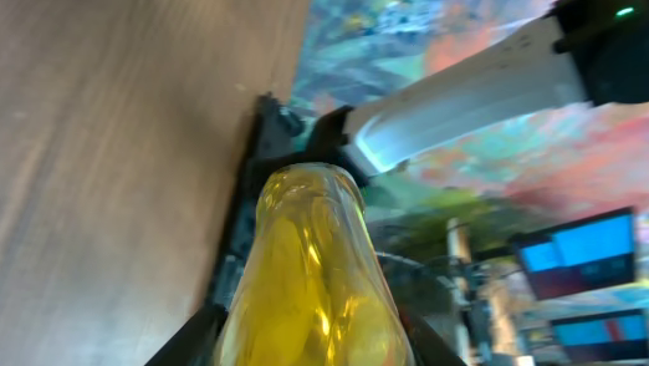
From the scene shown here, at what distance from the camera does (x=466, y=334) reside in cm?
127.4

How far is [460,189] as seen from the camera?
1.401 meters

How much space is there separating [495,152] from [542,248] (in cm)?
39.1

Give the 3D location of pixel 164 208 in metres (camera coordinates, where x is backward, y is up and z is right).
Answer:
(-0.394, -0.025, -0.159)

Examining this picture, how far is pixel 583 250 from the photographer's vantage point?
1348 mm

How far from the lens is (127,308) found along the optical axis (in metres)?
0.338

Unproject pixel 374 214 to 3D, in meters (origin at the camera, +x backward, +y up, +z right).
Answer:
(-1.591, -0.124, 0.194)

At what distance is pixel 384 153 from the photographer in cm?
38.4

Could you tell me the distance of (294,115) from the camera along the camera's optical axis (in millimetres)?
605

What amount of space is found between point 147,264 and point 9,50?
0.206m

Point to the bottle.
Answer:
[316,283]

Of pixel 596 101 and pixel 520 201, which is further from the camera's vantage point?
pixel 520 201

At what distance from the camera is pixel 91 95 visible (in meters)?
0.350

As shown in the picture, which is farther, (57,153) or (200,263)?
(200,263)

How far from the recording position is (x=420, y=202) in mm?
1490

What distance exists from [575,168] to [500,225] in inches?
14.77

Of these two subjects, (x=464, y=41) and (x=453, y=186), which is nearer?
(x=464, y=41)

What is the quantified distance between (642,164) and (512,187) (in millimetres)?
340
